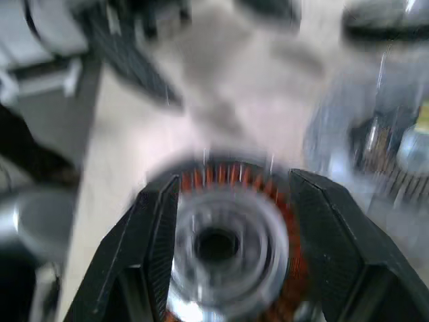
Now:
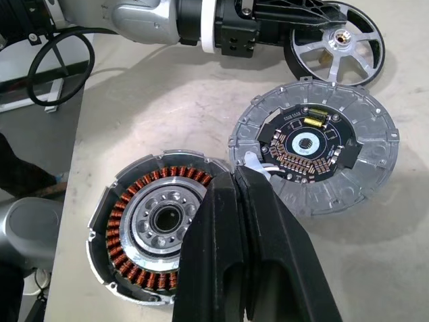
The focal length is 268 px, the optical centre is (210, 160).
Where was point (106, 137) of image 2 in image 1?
[129, 126]
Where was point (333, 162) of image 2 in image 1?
out of view
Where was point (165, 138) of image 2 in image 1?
[202, 128]
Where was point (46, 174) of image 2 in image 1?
[63, 160]
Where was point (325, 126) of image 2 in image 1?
out of view
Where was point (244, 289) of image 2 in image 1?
on the gripper
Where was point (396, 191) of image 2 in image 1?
out of view
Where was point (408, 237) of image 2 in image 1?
out of view
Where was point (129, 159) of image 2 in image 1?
[157, 155]
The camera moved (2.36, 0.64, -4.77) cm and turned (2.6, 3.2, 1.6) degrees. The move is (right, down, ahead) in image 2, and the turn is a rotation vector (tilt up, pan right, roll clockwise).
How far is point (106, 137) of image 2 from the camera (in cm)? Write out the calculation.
In image 1: (129, 126)
Lens distortion: small
With the camera's turn undone = (129, 126) rotated by (-2.6, -3.2, -1.6) degrees = (112, 140)
Parallax in x = 112 - 106 = 6 px, too small to triangulate
Estimated depth ≈ 25.1 cm
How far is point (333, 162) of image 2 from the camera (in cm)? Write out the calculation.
In image 1: out of view, so can't triangulate
Estimated depth ≈ 15.0 cm
